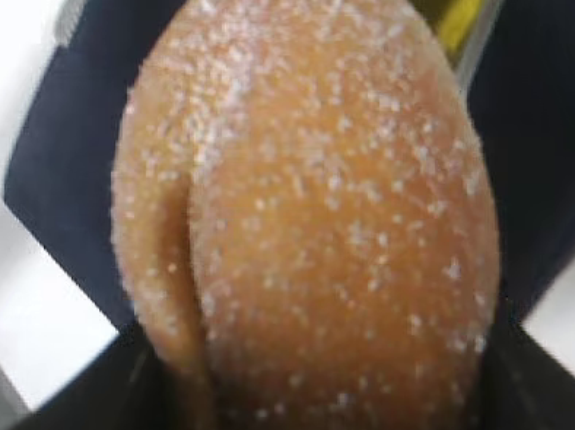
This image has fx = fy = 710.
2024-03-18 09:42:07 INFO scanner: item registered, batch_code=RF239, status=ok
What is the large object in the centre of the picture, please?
It looks like a sugared bread or doughnut.
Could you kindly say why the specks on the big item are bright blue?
Actually, the specks are white.
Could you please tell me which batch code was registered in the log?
The registered batch code is RF239.
Report the point-to-point distance between the point at 314,137 and the bread at 305,222. A rough figure will do.
Somewhere around 0.01 m.
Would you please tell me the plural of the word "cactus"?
The plural of "cactus" is "cacti" or "cactuses".
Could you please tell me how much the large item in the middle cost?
I'm sorry, but I can't tell its price from the photo.
